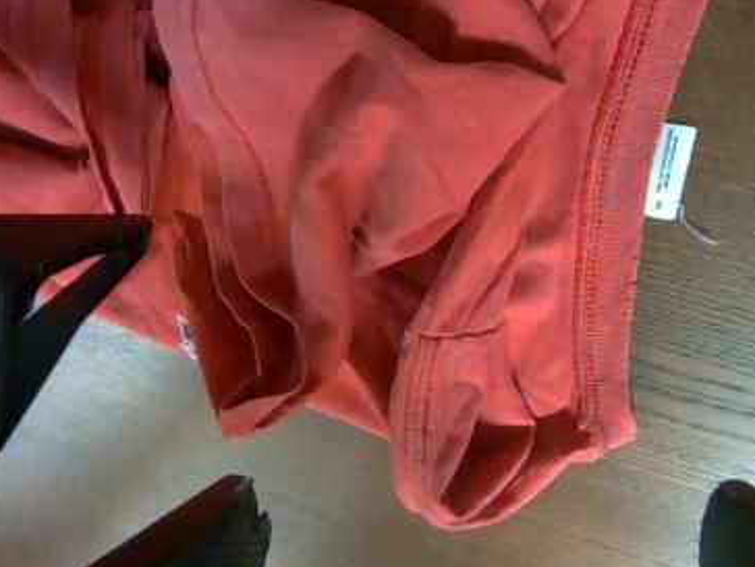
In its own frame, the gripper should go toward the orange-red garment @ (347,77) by 4 cm to the left and 4 cm up.
